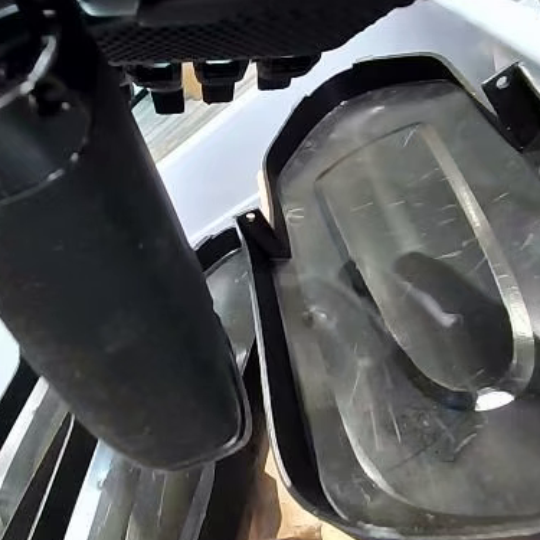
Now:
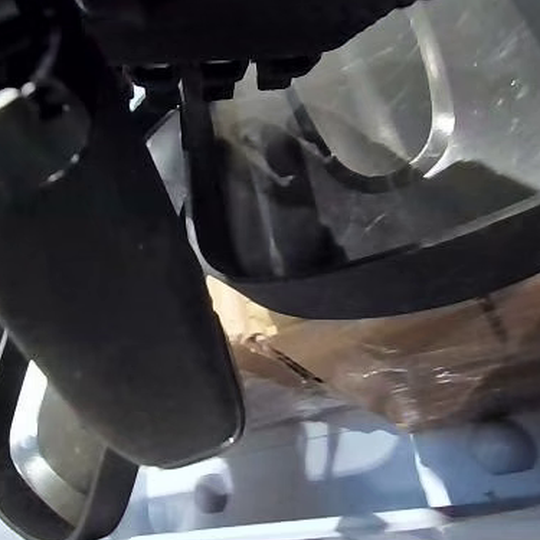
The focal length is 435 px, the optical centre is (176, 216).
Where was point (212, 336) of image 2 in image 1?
on the gripper
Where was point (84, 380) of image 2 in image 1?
on the gripper
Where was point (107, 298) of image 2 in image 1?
on the gripper
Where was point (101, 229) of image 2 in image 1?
on the gripper
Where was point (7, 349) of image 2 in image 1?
[49, 499]
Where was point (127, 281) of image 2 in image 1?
on the gripper
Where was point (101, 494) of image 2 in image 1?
out of view
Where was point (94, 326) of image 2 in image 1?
on the gripper
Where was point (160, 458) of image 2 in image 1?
on the gripper
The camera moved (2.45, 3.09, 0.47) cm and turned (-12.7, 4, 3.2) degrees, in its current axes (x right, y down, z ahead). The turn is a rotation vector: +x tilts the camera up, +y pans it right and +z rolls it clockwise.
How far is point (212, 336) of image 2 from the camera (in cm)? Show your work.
In image 1: it moves with the camera, so can't triangulate
Depth by eye ≈ 9.0 cm
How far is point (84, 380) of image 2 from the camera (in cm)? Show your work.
In image 1: it moves with the camera, so can't triangulate
Depth by eye ≈ 8.5 cm
